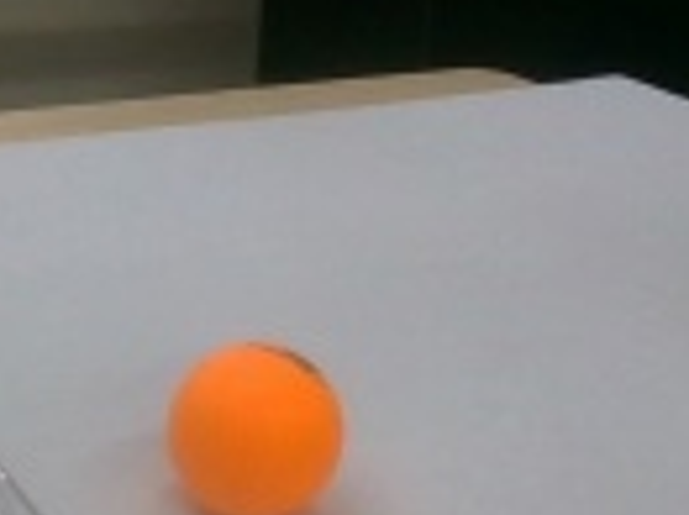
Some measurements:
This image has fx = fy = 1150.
> Quick sanity check: the surface at (x=612, y=470) more than 20 cm out from the camera?
Yes.
> Is it the case that the surface at (x=539, y=265) is closer to the camera than the surface at (x=239, y=354)?
No.
> How far does the surface at (x=591, y=28) lie from the point of view of this shot?
128 cm.
> Quick check: how far is the surface at (x=213, y=81) from the surface at (x=612, y=470)?
168 cm.
> Ranking the surface at (x=355, y=7) and the surface at (x=213, y=81) by distance from the camera, which comes out farther?
The surface at (x=213, y=81).
> Find the depth of the surface at (x=528, y=486).
29 cm.
